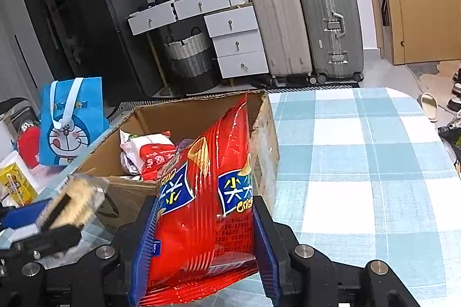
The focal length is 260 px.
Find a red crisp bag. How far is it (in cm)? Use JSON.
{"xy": [204, 204], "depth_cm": 11.1}
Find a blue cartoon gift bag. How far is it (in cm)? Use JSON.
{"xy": [73, 121], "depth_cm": 65.5}
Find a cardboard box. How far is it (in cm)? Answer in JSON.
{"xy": [185, 117], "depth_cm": 37.2}
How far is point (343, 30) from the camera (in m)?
1.402
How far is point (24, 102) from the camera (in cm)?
173.5
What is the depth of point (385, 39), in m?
1.694
